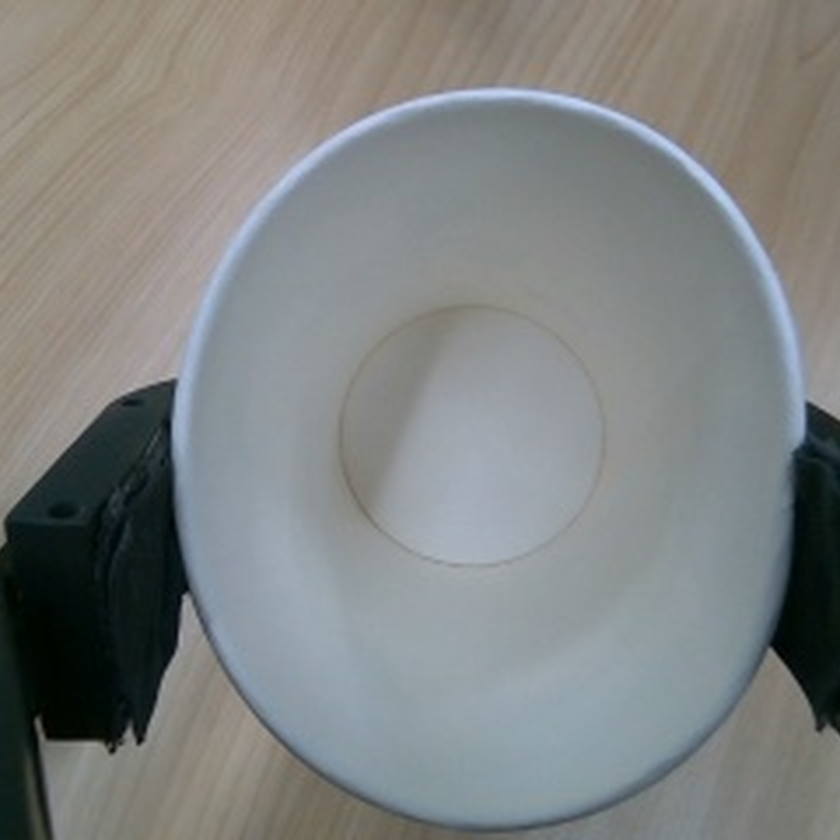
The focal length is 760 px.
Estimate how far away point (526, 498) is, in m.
0.125
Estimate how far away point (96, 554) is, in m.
0.069
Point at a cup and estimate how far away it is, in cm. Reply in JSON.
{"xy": [474, 421], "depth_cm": 12.6}
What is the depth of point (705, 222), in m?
0.087
